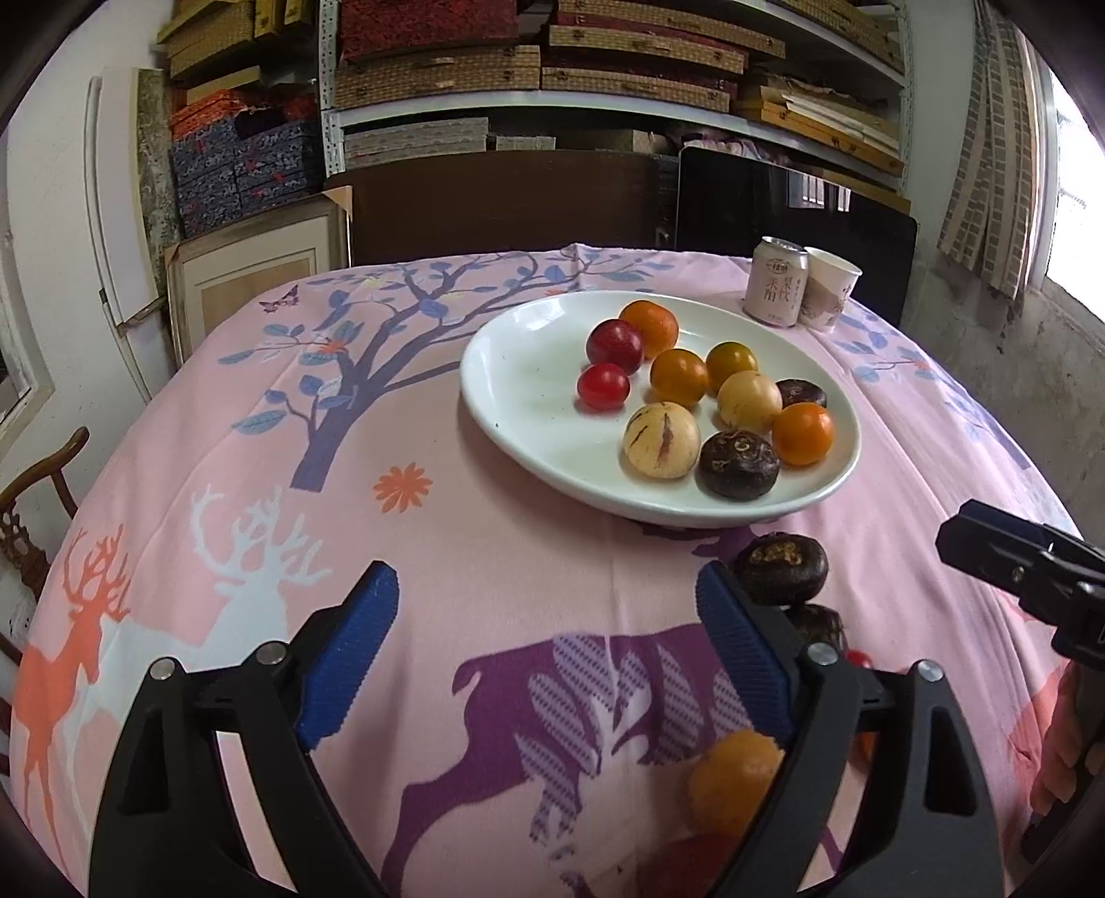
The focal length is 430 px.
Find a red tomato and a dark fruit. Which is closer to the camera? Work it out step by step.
Red tomato: pixel (604, 385), depth ~ 24.5 cm
Dark fruit: pixel (738, 463), depth ~ 19.1 cm
Comparison: 19.1 < 24.5
Closer to the camera: dark fruit
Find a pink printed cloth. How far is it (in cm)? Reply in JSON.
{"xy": [539, 702], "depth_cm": 13.7}
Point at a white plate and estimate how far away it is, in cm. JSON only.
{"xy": [523, 362], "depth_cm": 29.1}
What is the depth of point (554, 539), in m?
0.19
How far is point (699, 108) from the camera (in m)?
0.83
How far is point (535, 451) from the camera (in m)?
0.23
